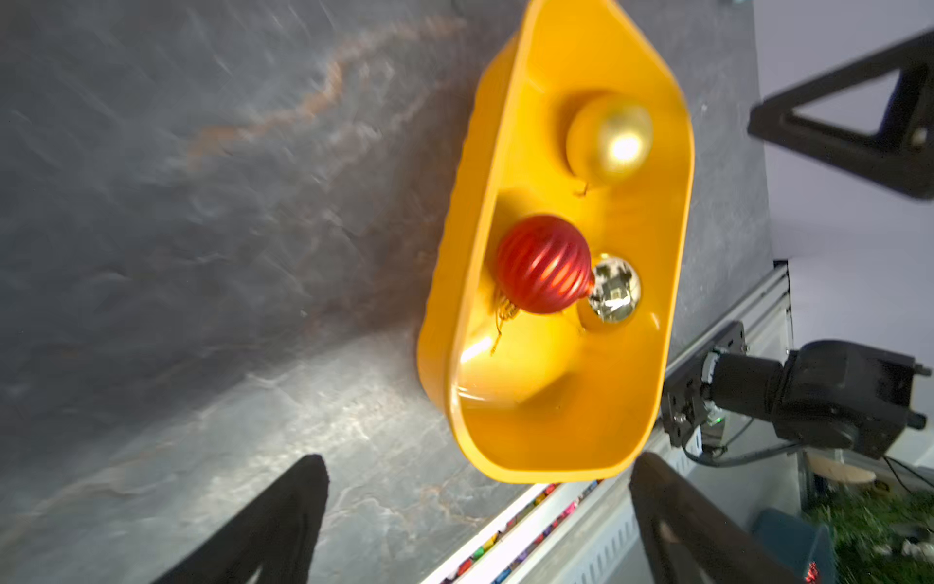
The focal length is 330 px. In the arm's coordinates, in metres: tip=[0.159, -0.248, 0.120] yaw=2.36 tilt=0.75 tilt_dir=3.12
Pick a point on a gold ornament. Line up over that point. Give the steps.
Gold ornament: at (611, 126)
Where the gripper would land: (367, 390)
Error right in the image ≈ 0.137 m
Error up in the image ≈ 0.149 m
Image right, in the arm's axes = (cos(yaw), sin(yaw)) = (cos(2.36), sin(2.36)) = (-0.710, 0.704)
Image up, in the arm's axes = (-sin(yaw), cos(yaw)) = (-0.704, -0.710)
Move = error right × image right + error up × image up = 0.137 × (-0.710, 0.704) + 0.149 × (-0.704, -0.710) = (-0.202, -0.009) m
Goal = tip + move = (0.159, -0.248) + (-0.202, -0.009) = (-0.043, -0.257) m
Distance to move = √((-0.202)² + (-0.009)²) = 0.202 m
Lined up to begin with (within 0.02 m)? 0.202 ≥ 0.02, so no
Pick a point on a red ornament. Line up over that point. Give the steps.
Red ornament: at (543, 254)
Where the gripper would land: (367, 390)
Error right in the image ≈ 0.082 m
Error up in the image ≈ 0.070 m
Image right, in the arm's axes = (cos(yaw), sin(yaw)) = (cos(2.36), sin(2.36)) = (-0.710, 0.704)
Image up, in the arm's axes = (-sin(yaw), cos(yaw)) = (-0.704, -0.710)
Move = error right × image right + error up × image up = 0.082 × (-0.710, 0.704) + 0.070 × (-0.704, -0.710) = (-0.108, 0.008) m
Goal = tip + move = (0.159, -0.248) + (-0.108, 0.008) = (0.051, -0.240) m
Distance to move = √((-0.108)² + 0.008²) = 0.108 m
Lined up to begin with (within 0.02 m)? 0.108 ≥ 0.02, so no
